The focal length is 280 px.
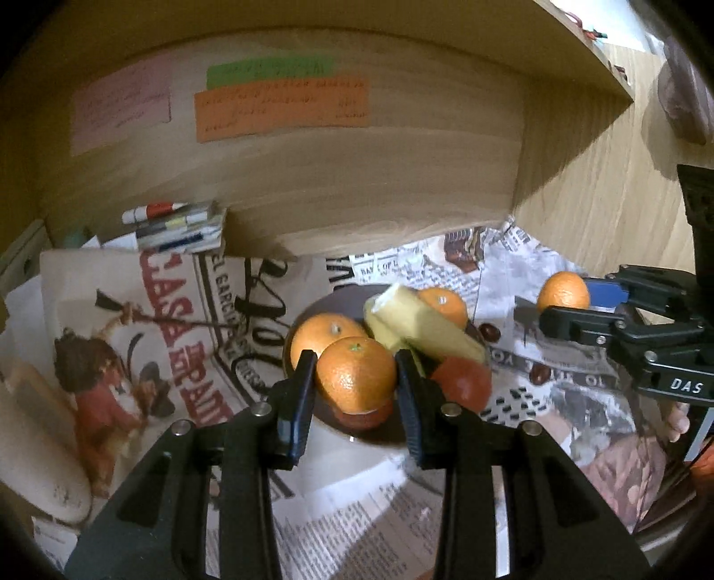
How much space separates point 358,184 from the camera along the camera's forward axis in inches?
13.64

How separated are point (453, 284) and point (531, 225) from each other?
0.227 meters

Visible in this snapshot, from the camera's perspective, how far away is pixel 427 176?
376 millimetres

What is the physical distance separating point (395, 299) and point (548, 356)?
211 mm

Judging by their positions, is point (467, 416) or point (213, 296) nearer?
point (467, 416)

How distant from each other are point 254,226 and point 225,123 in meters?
0.136

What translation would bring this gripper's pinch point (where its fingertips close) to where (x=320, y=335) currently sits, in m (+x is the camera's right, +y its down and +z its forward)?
(-0.028, 0.002, 0.074)

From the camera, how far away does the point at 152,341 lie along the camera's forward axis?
0.199 m

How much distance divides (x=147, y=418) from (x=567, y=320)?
0.330 meters

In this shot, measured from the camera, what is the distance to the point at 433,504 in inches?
5.61

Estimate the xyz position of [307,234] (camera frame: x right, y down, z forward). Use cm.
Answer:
(-6.7, -7.0, 35.8)

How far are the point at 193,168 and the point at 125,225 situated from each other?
0.108 meters

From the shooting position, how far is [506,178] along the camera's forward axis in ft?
1.410

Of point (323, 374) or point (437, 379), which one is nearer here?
point (323, 374)

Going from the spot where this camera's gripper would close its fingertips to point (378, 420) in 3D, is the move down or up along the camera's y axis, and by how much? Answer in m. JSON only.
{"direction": "down", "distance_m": 0.060}

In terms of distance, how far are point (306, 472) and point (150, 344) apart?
0.590ft

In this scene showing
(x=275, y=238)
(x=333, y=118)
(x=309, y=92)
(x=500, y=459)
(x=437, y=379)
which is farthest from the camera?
(x=275, y=238)

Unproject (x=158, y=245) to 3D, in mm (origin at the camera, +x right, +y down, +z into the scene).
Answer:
(-173, -36, 190)

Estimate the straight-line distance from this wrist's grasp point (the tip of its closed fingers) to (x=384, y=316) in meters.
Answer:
0.086

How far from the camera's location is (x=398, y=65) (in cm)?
26.3

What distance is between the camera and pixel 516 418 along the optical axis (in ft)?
0.637

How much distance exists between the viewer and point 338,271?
382 millimetres

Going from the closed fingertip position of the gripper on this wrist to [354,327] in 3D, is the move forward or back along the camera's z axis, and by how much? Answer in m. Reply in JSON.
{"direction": "forward", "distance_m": 0.090}

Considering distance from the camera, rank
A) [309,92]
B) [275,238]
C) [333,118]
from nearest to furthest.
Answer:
[309,92] < [333,118] < [275,238]

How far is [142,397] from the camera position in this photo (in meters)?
0.182

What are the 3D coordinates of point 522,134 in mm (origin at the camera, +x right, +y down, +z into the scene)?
(309, -286, 383)

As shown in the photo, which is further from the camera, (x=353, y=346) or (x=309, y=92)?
(x=309, y=92)
